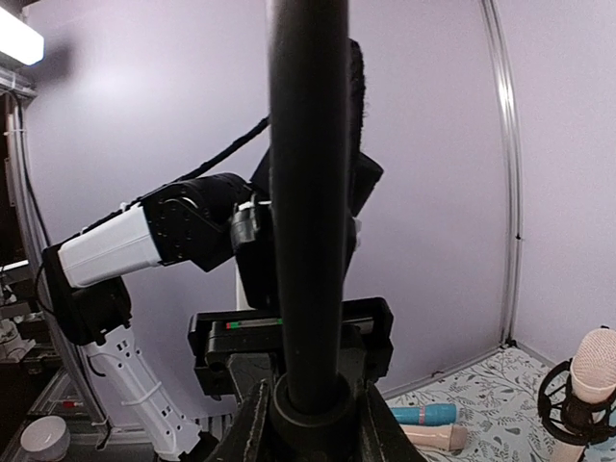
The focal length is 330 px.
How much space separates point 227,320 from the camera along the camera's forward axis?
0.494 feet

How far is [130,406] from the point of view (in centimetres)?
34.4

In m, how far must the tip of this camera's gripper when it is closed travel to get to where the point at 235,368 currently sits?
0.048

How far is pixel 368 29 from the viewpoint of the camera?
0.551 metres

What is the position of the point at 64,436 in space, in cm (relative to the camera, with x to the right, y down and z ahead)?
(-50.2, 42.7, 44.9)

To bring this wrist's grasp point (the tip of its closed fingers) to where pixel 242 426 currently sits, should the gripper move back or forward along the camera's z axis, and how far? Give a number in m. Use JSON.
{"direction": "back", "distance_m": 0.026}

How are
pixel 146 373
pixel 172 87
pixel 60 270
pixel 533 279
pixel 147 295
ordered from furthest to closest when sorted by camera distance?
1. pixel 533 279
2. pixel 147 295
3. pixel 172 87
4. pixel 146 373
5. pixel 60 270

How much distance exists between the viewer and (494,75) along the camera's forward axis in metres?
0.635

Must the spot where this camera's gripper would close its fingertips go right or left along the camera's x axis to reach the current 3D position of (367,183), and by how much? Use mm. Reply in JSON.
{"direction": "right", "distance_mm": 33}

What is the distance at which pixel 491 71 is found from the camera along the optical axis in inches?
24.85

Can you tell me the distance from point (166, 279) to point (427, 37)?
0.711 metres

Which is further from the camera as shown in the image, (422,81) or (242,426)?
(422,81)

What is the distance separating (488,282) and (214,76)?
2.474ft

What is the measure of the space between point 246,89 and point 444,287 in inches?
22.73

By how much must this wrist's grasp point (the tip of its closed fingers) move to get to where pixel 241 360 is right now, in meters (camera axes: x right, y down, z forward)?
(-0.030, 0.004, 0.037)

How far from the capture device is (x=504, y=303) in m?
0.744

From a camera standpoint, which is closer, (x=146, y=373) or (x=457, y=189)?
(x=146, y=373)

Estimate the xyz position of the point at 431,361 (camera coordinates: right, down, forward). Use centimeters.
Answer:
(29.9, 32.4, 72.0)

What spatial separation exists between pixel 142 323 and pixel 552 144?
91.3cm

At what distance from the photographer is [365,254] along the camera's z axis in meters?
0.627

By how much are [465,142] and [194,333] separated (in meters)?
0.676

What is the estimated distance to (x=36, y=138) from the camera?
1.452ft

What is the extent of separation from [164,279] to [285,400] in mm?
548

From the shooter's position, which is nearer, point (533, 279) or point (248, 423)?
point (248, 423)

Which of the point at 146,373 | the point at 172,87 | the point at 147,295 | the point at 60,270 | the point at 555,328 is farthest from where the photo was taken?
the point at 555,328

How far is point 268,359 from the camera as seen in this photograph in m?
0.130

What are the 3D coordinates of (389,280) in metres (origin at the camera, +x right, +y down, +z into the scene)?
(0.163, 0.105, 0.649)
